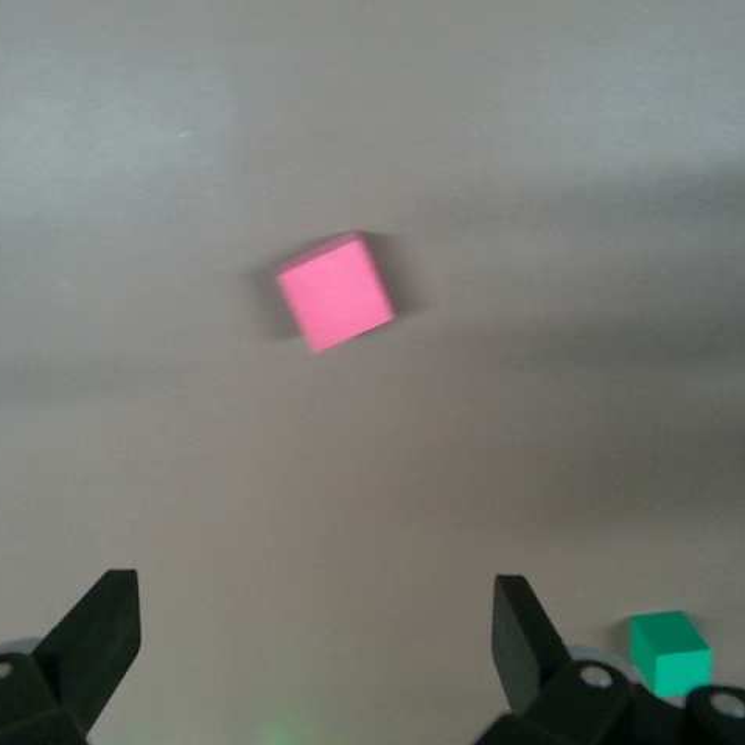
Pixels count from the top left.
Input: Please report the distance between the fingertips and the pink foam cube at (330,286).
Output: Approximately 10.5 in.
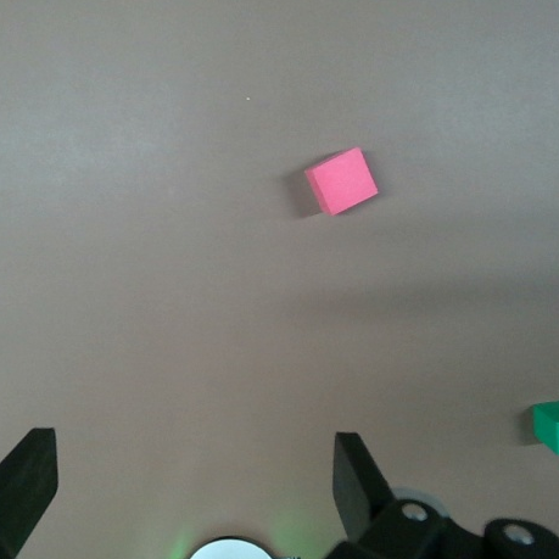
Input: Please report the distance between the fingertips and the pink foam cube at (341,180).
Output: Approximately 17.4 in.
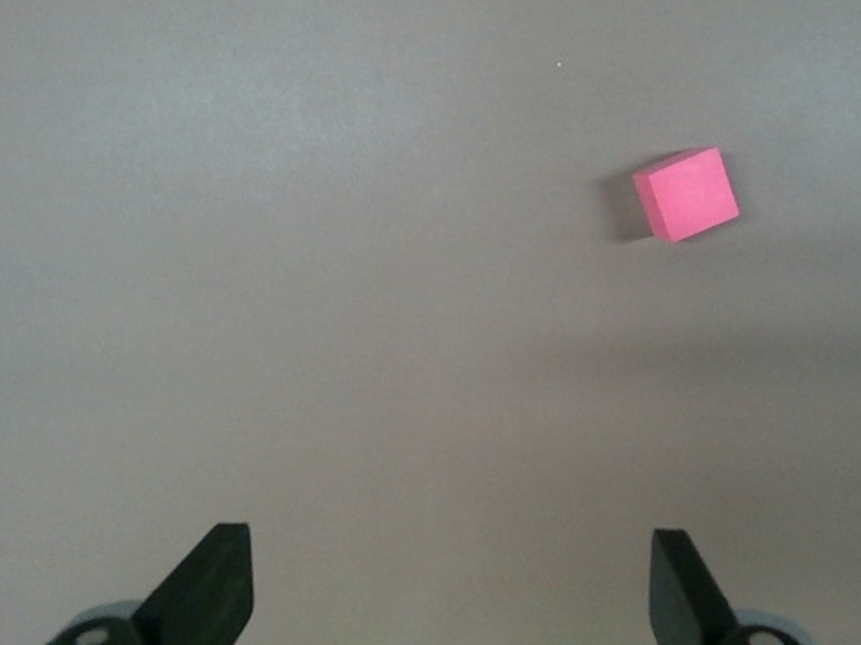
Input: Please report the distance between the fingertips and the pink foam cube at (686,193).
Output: Approximately 17.3 in.
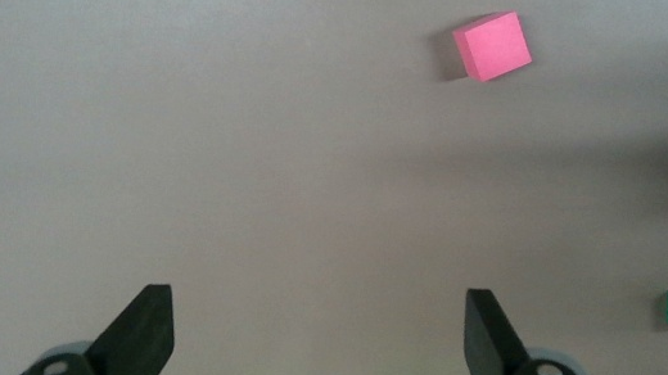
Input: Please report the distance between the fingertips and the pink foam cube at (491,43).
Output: Approximately 17.2 in.
